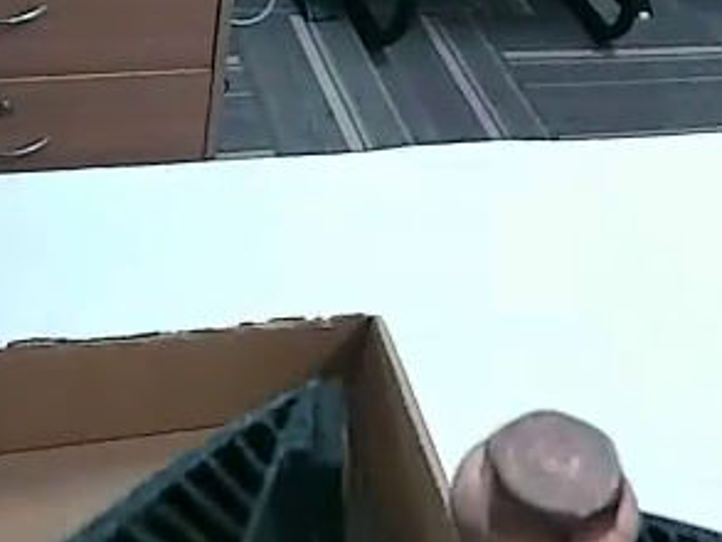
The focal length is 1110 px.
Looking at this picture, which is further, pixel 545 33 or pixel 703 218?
pixel 545 33

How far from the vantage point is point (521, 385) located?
1.426 feet

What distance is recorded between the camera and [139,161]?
4.503ft

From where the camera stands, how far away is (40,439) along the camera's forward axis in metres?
0.374

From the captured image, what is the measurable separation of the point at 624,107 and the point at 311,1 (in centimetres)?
52.4

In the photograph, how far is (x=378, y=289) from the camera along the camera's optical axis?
45.9 centimetres

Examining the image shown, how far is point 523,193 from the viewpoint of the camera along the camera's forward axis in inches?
20.33

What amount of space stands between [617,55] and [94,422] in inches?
61.20

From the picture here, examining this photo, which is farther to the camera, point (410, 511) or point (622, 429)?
point (622, 429)

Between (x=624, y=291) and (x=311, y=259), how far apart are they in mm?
138

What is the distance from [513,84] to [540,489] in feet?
5.276

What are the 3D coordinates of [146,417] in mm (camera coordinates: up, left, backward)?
(-49, 72, -381)

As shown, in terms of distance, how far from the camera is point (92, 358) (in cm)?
35.4

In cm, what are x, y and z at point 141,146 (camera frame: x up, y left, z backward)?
(15.2, 26.6, -135.7)

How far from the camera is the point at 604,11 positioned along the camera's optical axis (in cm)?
188.8

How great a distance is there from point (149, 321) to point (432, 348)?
4.35 inches

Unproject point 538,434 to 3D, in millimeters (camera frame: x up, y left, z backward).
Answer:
(-19, -21, -130)

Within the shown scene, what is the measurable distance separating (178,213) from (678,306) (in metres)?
0.219

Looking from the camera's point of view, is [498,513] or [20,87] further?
[20,87]

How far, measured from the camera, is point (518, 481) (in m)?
0.125

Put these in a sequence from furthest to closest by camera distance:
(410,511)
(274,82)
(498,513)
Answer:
(274,82)
(410,511)
(498,513)

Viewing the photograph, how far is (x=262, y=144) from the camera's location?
1.508 m

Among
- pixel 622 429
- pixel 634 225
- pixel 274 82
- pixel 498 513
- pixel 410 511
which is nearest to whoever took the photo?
pixel 498 513
